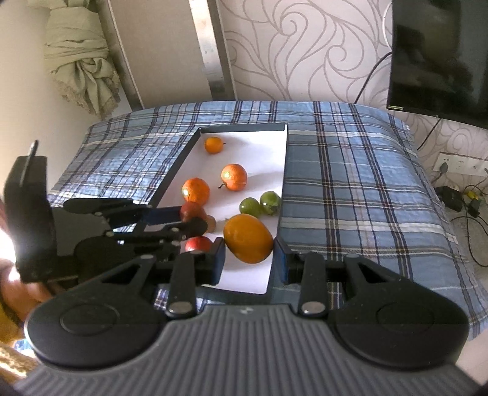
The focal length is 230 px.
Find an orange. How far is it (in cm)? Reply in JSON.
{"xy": [248, 242], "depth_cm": 13.9}
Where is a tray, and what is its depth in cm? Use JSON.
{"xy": [244, 128], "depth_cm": 41.7}
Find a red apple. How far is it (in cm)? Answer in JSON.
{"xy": [191, 210], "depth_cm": 24.9}
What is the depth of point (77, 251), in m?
0.131
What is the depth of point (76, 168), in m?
0.511
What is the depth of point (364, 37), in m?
0.457
